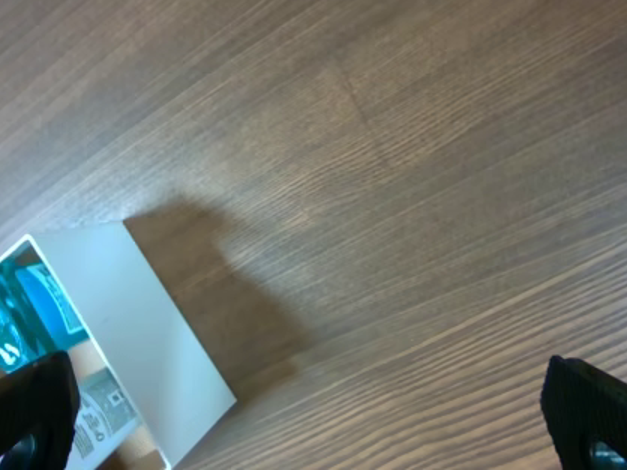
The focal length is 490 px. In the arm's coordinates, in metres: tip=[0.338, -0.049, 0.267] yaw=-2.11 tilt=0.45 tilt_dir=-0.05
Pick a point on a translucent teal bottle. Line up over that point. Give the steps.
Translucent teal bottle: pixel (12, 325)
Going straight down, the gripper lands at: (407, 232)
Gap right in the image ≈ -0.235 m
Gap up in the image ≈ -0.052 m
Image right, in the arm's axes = (cos(yaw), sin(yaw)) = (cos(-2.11), sin(-2.11)) = (-0.513, -0.858)
Image up, in the arm's axes = (-sin(yaw), cos(yaw)) = (0.858, -0.513)
Move = gap right * image right + gap up * image up = -0.235 * (-0.513, -0.858) + (-0.052) * (0.858, -0.513) = (0.076, 0.228) m
Target = tip + move = (0.338, -0.049) + (0.076, 0.228) = (0.414, 0.179) m
Distance to move = sqrt(0.076^2 + 0.228^2) = 0.240 m
Already lined up (within 0.02 m)? 0.240 >= 0.02, so no
